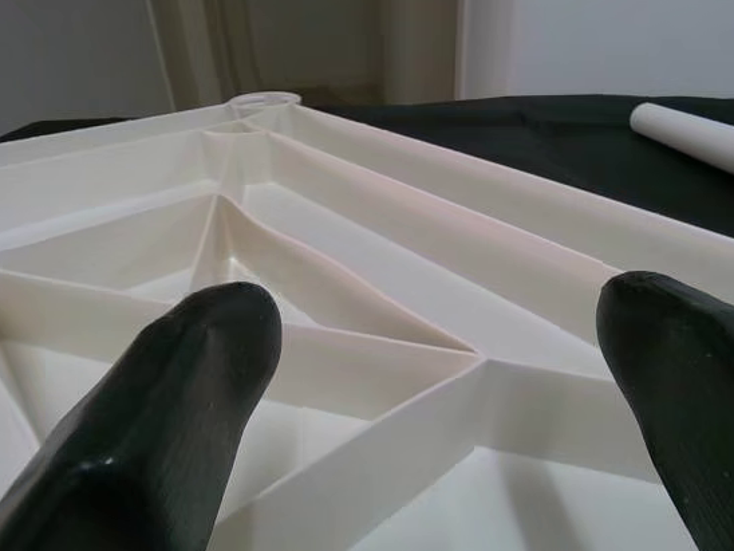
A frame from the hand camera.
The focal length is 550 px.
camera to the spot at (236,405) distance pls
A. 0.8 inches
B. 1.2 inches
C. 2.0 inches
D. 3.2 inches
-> D
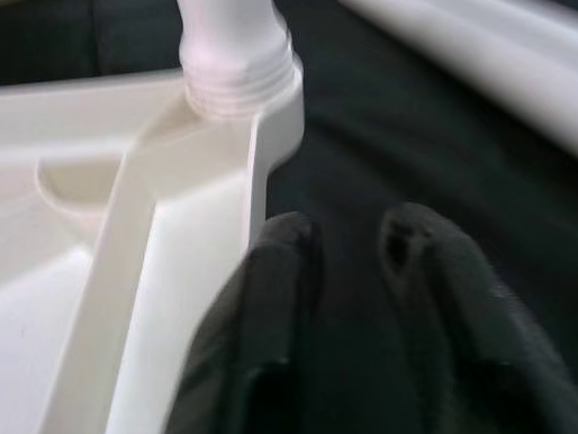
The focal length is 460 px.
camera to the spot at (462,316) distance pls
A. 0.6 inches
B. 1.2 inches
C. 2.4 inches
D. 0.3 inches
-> C
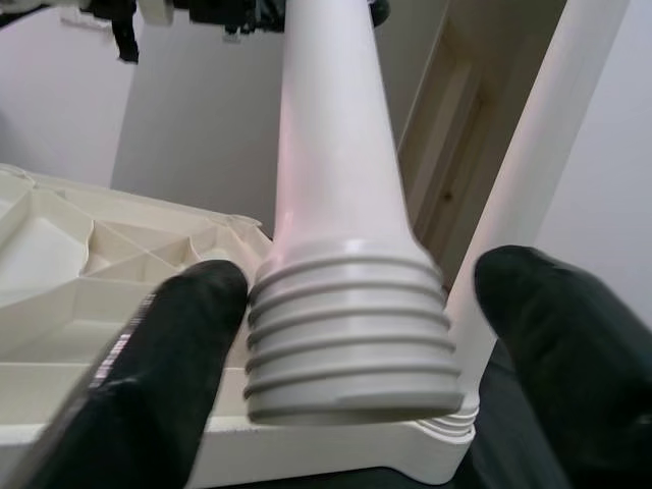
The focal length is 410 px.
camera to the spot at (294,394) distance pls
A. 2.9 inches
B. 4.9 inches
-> A
